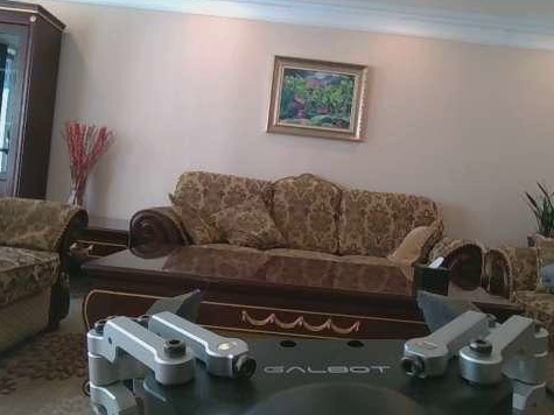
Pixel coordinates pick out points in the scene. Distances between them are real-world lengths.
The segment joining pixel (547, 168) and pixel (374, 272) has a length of 2.46 m.
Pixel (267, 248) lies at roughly 3.29 m from the camera.
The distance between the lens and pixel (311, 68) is 3.80 m.
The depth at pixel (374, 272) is 2.27 m.
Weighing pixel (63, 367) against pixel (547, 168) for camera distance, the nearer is pixel (63, 367).
